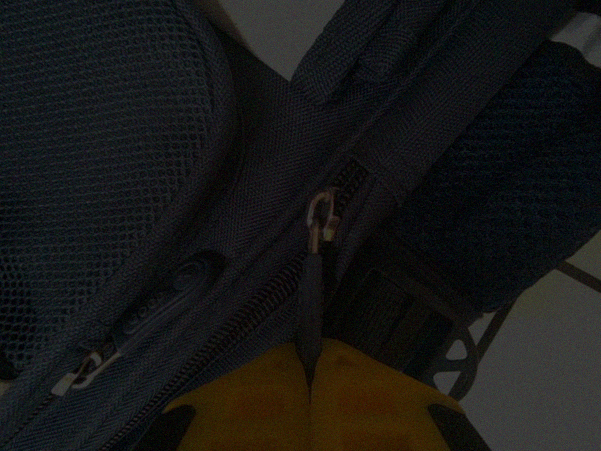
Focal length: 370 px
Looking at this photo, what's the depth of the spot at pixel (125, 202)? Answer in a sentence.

The depth at the spot at pixel (125, 202) is 9.0 cm.

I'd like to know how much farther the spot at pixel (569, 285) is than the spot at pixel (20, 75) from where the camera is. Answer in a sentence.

The camera's distance to the spot at pixel (569, 285) is greater than its distance to the spot at pixel (20, 75) by 3.0 cm.

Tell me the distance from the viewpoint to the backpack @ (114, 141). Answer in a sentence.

The depth at the backpack @ (114, 141) is 9.2 cm.

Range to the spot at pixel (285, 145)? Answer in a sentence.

Measured from the camera, the spot at pixel (285, 145) is 9.6 cm away.

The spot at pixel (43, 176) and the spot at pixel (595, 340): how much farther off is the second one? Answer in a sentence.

The spot at pixel (595, 340) is farther from the camera than the spot at pixel (43, 176) by 3.0 cm.

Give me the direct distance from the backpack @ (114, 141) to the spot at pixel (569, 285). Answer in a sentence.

Going straight from the backpack @ (114, 141) to the spot at pixel (569, 285) covers 15.0 cm.

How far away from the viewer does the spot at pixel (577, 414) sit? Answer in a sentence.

Along the camera's viewing axis, the spot at pixel (577, 414) is 12.5 cm out.

